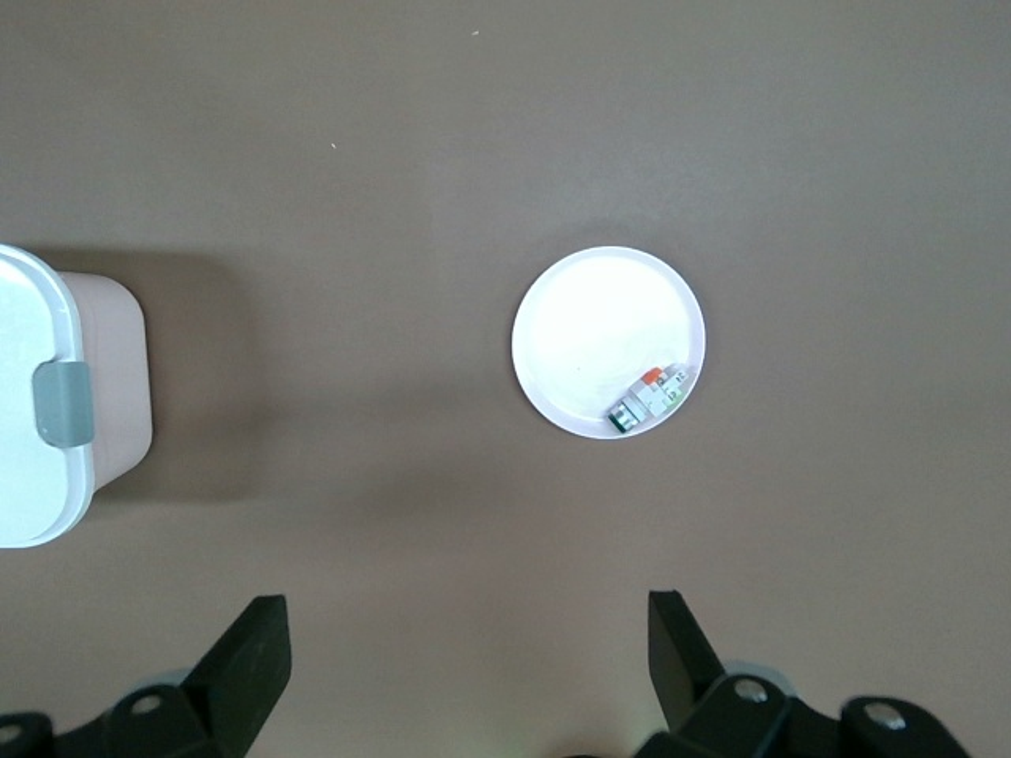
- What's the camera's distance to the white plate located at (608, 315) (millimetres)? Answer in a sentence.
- The camera is separated from the white plate located at (608, 315) by 593 mm.
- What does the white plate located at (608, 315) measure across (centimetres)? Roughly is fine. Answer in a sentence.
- In reality, the white plate located at (608, 315) is 18 cm wide.
